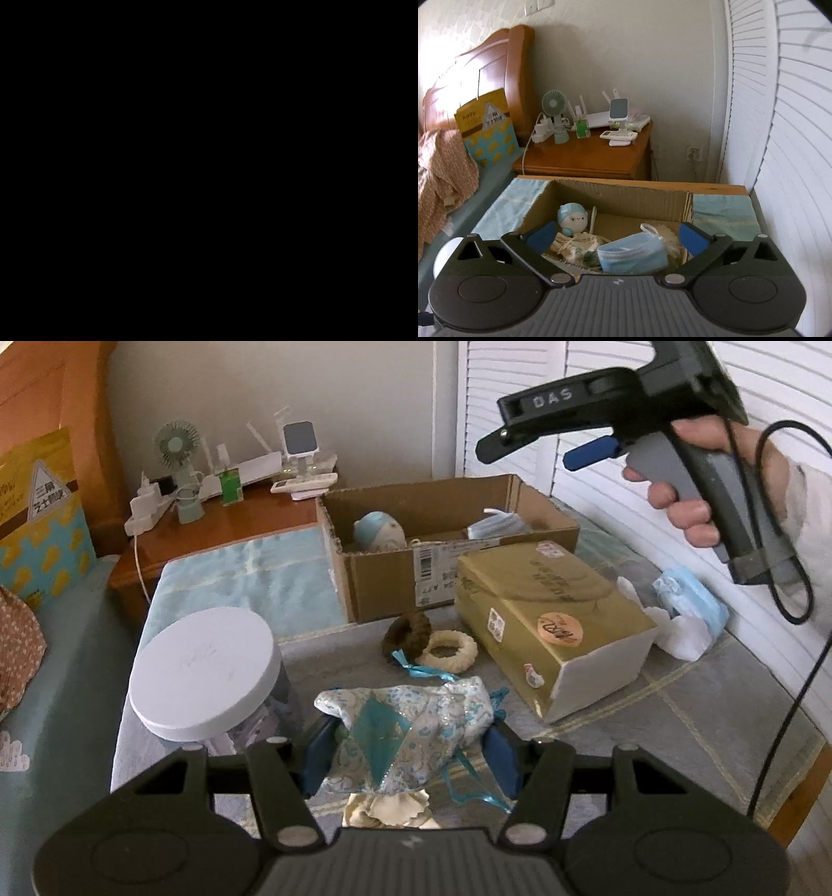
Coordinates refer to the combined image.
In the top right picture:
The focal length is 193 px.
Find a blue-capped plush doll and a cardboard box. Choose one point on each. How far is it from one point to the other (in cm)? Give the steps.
Blue-capped plush doll: pixel (572, 219), depth ≈ 26.9 cm
Cardboard box: pixel (614, 193), depth ≈ 29.3 cm
Offset across the image ≈ 7.0 cm
Depth offset = 29.3 - 26.9 = 2.4 cm
Straight-line distance = √(offset across the image² + depth offset²) = √(7.0² + 2.4²) = 7.4 cm
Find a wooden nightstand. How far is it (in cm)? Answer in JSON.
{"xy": [586, 160], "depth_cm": 60.0}
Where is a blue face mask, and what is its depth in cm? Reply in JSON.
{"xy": [632, 256], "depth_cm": 20.4}
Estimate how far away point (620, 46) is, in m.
0.665
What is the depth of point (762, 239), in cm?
7.3
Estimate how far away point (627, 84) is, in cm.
76.5
